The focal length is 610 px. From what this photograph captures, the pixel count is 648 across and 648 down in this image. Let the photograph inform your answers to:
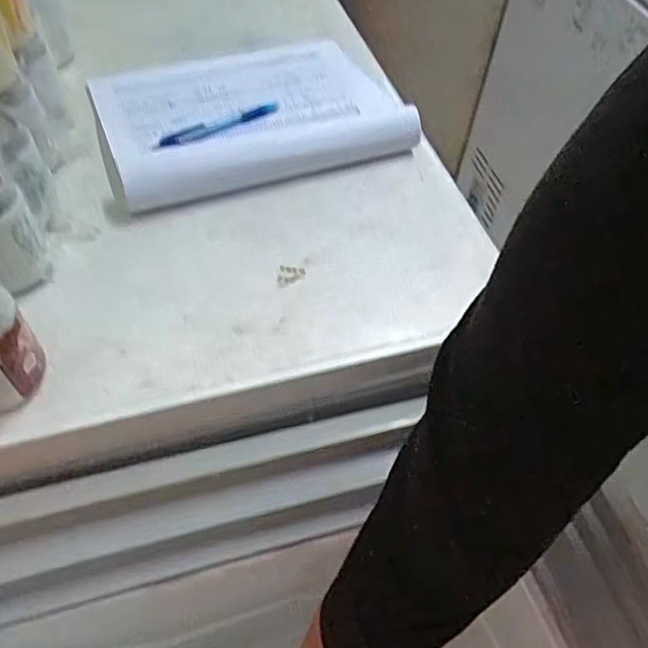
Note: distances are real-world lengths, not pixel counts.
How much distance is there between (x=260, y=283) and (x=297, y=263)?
0.126 ft

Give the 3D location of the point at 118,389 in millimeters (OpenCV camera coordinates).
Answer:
(-150, 48, 444)

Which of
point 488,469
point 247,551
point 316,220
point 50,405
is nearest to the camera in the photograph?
point 488,469

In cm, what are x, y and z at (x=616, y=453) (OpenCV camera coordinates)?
(14.2, 6.3, 29.4)

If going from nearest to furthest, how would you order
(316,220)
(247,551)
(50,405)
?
(50,405), (247,551), (316,220)

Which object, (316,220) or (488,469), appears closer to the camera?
(488,469)

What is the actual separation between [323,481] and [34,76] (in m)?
0.440

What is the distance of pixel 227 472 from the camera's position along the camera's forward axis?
45.4 centimetres

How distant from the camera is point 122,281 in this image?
504 mm

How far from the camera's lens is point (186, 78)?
2.036 feet

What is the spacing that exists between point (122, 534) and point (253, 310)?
195 mm

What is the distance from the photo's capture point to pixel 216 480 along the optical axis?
0.455m

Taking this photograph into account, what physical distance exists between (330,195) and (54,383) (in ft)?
0.967

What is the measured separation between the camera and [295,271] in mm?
519

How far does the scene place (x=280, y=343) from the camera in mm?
481

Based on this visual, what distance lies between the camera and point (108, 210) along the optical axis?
0.559 m

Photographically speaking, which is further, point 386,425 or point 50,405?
point 386,425

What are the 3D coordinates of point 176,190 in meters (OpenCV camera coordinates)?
(-0.132, -0.120, 0.546)

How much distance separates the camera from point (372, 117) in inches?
24.33

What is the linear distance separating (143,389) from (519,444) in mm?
272

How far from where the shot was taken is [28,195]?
48.6 cm

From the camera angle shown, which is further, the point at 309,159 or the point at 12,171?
the point at 309,159

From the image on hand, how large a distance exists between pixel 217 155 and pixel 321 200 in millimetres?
103
